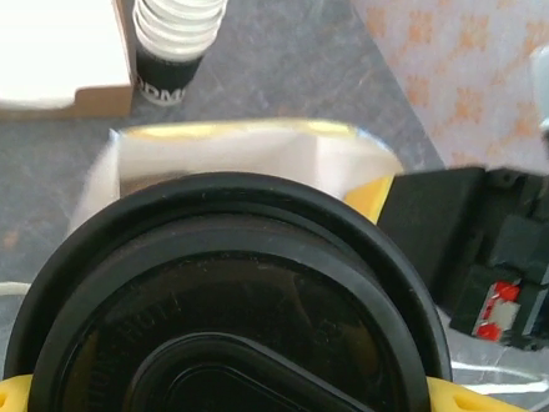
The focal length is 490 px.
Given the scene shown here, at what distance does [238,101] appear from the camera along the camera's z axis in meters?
0.633

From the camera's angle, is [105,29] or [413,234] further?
[105,29]

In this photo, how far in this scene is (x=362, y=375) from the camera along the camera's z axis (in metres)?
0.090

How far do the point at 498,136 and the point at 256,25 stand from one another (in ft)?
1.192

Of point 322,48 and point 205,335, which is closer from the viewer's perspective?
point 205,335

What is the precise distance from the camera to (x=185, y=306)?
0.086m

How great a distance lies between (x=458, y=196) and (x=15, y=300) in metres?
0.410

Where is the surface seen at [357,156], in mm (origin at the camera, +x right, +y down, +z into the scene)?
(41, -24, 253)

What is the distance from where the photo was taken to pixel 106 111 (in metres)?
0.548

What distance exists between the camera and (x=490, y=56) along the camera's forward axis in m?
0.680

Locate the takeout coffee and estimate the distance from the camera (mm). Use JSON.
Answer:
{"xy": [227, 337], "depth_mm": 86}

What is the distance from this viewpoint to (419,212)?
21.5cm

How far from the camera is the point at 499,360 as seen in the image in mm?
603

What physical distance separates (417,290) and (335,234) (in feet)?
0.064

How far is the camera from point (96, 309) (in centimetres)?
8.0

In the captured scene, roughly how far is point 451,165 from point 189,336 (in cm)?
74.8

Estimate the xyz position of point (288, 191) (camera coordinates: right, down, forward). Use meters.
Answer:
(0.003, -0.003, 0.097)

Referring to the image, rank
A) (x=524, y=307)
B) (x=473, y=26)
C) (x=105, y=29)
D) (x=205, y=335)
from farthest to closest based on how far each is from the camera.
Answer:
(x=473, y=26)
(x=105, y=29)
(x=524, y=307)
(x=205, y=335)
